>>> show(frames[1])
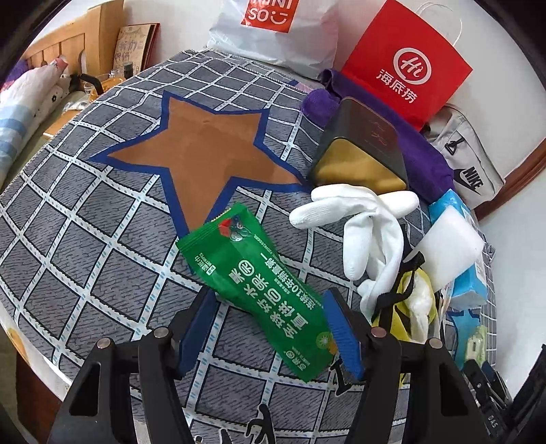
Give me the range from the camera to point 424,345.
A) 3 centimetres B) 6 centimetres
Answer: B
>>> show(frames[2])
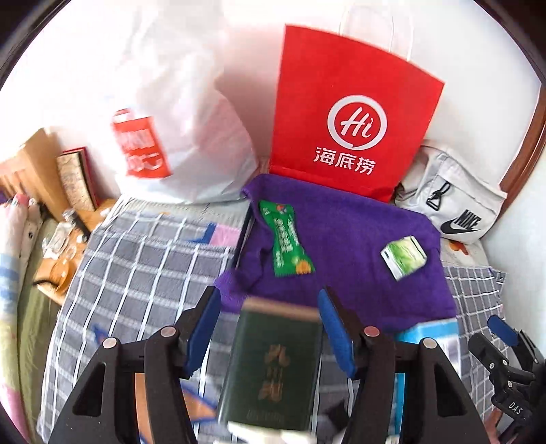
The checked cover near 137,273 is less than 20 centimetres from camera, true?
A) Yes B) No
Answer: B
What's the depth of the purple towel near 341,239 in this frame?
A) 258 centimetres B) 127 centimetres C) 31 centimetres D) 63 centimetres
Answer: C
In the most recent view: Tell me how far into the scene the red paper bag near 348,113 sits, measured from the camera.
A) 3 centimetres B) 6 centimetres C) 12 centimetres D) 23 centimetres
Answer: D
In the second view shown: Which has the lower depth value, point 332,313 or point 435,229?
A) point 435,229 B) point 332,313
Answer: B
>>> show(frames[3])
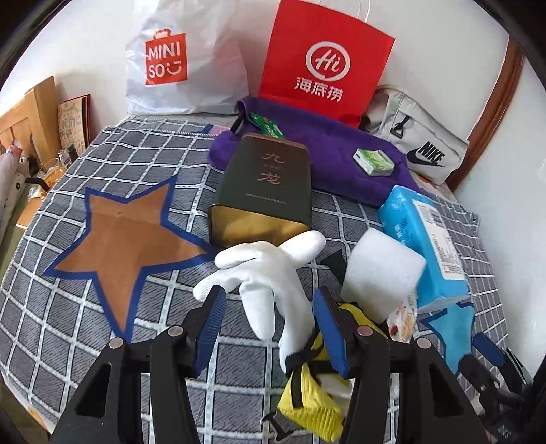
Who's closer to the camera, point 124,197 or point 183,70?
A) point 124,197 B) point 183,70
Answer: A
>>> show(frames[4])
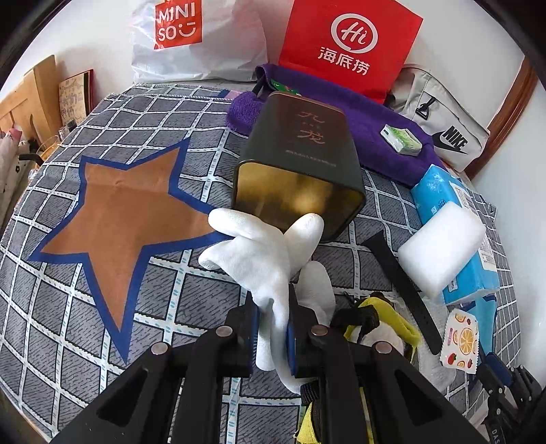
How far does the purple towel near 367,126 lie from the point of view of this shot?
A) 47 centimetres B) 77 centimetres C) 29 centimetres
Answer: C
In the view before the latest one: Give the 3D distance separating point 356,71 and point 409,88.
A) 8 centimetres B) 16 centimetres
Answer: B
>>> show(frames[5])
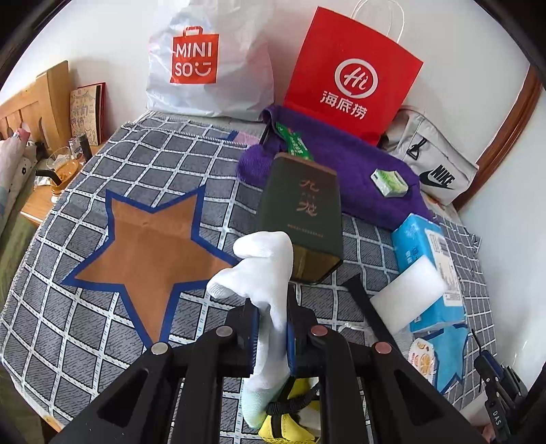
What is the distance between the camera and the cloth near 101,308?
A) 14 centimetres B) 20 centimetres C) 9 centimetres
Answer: A
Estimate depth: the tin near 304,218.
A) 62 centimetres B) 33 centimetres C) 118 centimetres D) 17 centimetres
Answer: D
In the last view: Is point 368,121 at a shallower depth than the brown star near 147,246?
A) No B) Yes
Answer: A
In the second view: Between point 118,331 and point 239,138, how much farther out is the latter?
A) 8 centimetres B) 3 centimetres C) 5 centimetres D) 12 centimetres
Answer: A
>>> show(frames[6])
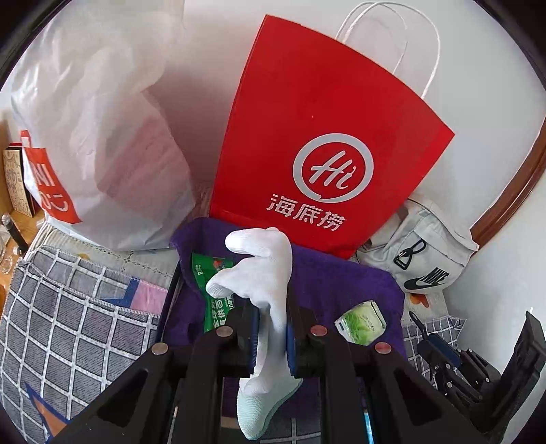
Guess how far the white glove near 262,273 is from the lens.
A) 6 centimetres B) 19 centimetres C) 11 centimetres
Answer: C
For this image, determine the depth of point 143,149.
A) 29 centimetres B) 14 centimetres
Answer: B
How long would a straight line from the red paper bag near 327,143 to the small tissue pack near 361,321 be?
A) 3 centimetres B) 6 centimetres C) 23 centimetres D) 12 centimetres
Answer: C
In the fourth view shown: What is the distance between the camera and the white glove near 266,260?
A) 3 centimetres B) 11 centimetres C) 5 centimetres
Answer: B
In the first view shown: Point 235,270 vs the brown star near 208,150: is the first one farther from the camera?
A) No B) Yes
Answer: A
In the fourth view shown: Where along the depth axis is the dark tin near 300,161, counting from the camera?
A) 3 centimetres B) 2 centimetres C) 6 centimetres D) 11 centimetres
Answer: D
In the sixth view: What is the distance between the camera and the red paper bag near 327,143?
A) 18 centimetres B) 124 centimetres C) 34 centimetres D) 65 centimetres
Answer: A
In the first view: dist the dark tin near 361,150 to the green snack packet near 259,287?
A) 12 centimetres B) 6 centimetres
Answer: A
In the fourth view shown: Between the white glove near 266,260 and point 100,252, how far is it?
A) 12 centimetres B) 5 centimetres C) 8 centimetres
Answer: A
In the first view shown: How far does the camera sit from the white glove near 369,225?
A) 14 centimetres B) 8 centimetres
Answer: A
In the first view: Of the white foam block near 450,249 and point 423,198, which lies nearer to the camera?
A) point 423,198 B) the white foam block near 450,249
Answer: B
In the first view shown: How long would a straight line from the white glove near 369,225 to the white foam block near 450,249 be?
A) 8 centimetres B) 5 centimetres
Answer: A
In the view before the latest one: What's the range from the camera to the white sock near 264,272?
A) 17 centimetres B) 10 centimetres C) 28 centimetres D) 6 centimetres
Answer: B
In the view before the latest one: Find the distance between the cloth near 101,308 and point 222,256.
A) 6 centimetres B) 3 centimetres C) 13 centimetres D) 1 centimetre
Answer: C
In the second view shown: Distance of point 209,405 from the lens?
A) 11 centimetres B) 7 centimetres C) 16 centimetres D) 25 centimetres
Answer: C
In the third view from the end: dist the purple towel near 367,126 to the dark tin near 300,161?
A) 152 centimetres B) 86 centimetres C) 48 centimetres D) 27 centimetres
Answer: D
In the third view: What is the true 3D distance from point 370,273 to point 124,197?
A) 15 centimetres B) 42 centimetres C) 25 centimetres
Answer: C
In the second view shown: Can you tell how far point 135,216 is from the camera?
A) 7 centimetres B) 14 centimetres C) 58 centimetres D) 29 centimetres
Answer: D
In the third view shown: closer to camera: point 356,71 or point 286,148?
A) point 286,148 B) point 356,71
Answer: A
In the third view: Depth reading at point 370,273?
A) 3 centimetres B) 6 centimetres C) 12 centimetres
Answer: C
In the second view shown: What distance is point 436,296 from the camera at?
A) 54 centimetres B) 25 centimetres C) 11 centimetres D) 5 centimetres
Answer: B
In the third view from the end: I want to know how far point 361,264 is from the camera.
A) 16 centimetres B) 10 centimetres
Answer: A
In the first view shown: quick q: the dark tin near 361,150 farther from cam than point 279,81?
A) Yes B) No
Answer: B
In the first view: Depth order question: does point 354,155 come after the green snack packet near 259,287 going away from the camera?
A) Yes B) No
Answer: A
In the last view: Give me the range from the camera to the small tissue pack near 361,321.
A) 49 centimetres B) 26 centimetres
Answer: B
